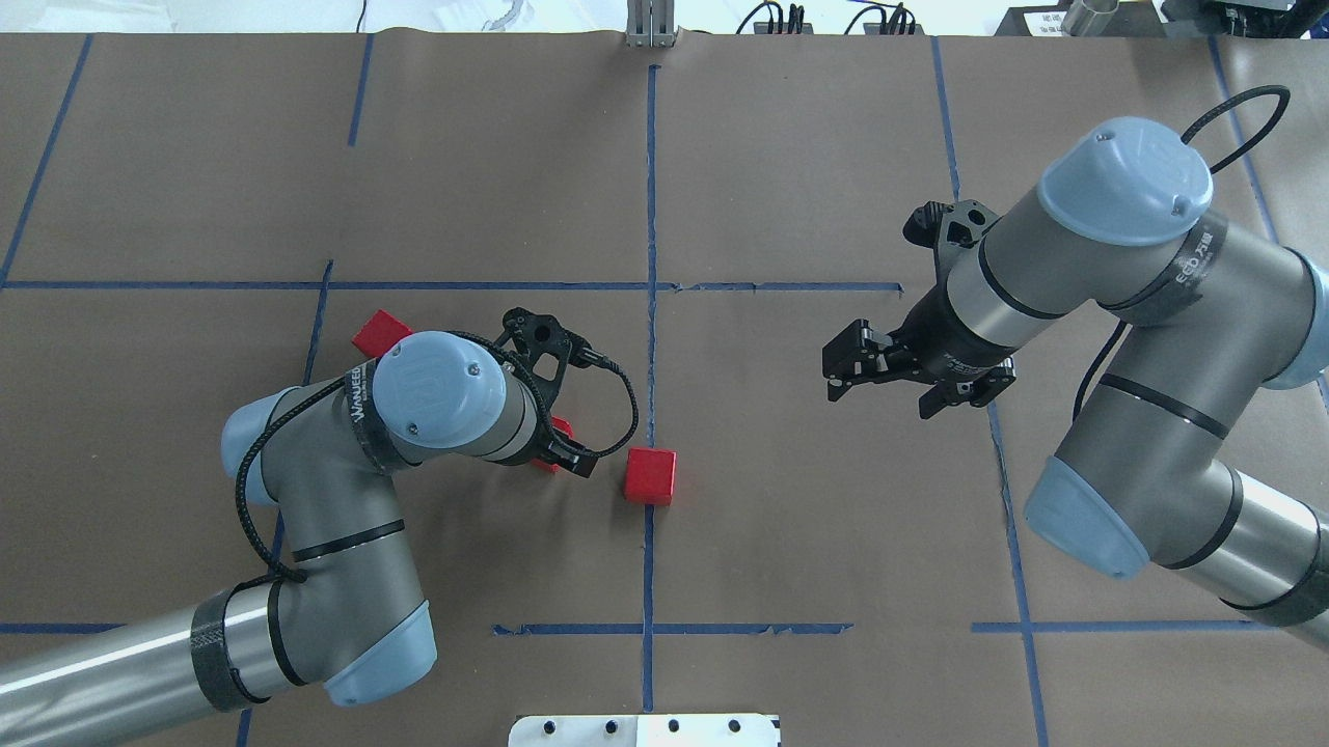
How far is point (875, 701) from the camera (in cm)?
73.3
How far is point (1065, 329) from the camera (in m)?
0.89
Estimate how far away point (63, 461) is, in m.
0.81
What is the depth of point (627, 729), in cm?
70.8
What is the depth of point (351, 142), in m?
0.97
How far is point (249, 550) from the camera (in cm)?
78.3
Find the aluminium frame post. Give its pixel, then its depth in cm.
(648, 23), 99.3 cm
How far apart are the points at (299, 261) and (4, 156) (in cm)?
44.2
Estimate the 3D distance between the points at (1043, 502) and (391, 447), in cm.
42.7
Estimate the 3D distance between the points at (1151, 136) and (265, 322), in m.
0.89
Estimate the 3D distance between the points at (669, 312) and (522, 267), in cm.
19.2
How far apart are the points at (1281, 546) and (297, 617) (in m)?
0.60
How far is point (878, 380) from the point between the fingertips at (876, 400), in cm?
7.4
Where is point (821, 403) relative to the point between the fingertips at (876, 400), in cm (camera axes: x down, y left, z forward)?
0.9, 1.4, 17.4
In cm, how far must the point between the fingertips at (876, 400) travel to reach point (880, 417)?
17.6
